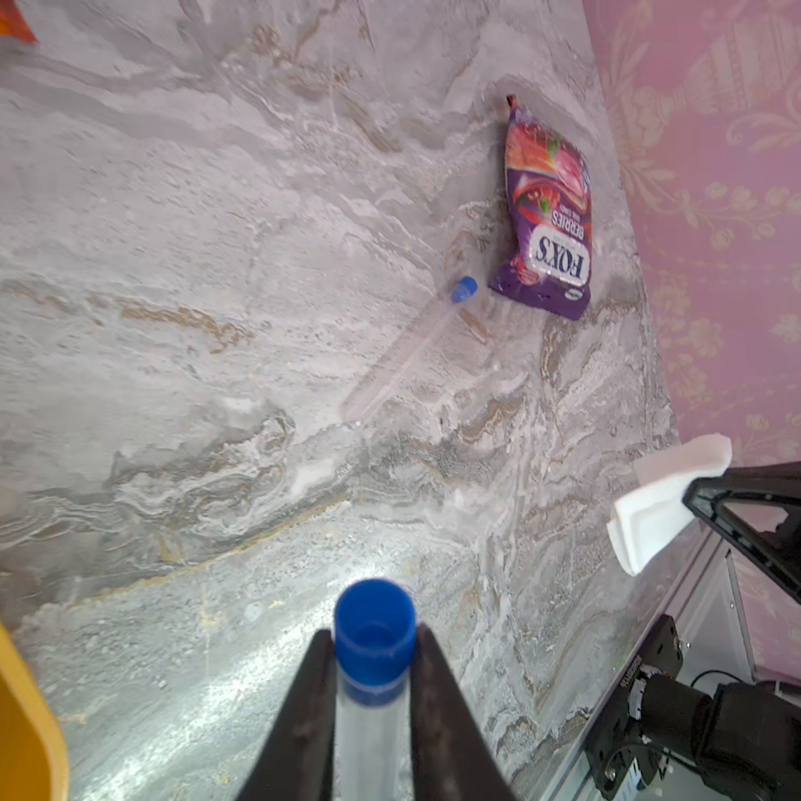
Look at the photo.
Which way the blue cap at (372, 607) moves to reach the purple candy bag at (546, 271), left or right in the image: right.
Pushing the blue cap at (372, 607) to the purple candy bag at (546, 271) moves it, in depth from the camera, farther
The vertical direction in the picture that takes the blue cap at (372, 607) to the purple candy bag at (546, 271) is up.
